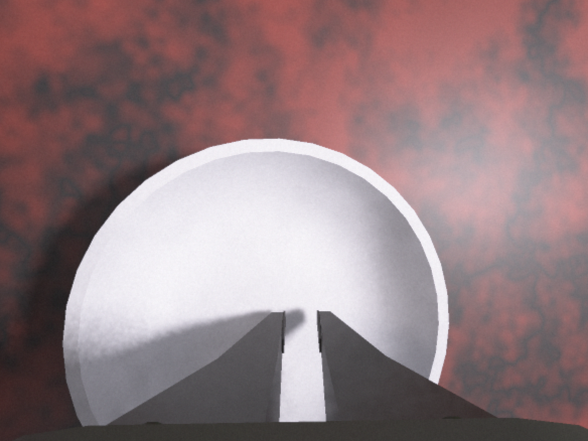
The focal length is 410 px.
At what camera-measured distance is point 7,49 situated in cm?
10.7

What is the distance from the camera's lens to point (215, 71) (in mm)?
117

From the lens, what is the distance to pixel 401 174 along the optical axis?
13.0 centimetres

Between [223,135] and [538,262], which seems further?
[538,262]

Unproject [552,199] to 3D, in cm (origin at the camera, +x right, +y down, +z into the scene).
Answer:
(9.0, -0.7, 14.2)

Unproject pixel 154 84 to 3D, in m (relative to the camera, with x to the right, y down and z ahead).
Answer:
(-0.038, -0.037, 0.114)

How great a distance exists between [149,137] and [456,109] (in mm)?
95

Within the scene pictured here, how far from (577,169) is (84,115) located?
0.160 metres

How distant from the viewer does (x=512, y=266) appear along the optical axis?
0.458ft

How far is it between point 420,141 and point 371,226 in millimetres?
36

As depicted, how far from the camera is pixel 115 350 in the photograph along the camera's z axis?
102mm

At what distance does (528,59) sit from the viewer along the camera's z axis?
139 millimetres

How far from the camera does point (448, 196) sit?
134 millimetres

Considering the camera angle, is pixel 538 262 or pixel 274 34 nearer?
pixel 274 34

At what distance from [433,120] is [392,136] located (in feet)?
0.051

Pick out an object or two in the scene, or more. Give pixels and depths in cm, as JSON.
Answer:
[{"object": "bowl", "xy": [245, 267], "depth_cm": 11.7}]

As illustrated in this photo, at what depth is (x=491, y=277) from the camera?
0.138 metres
